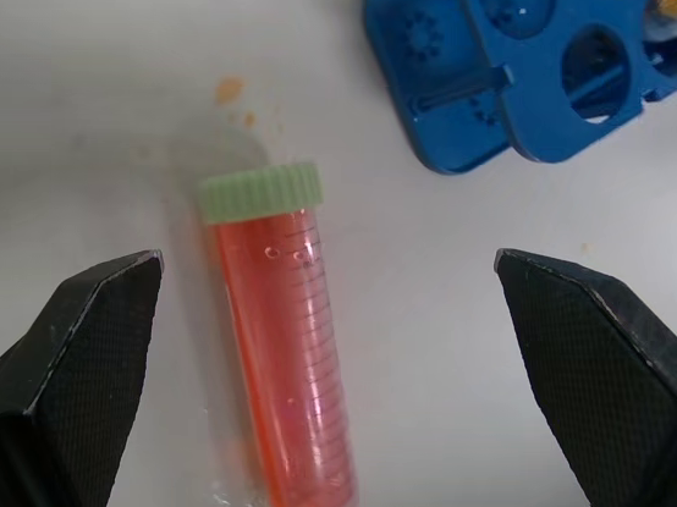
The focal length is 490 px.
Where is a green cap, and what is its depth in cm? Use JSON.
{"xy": [268, 192], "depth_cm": 12.1}
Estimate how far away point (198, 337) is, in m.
0.143
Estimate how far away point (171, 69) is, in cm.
13.8
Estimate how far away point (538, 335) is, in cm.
8.5
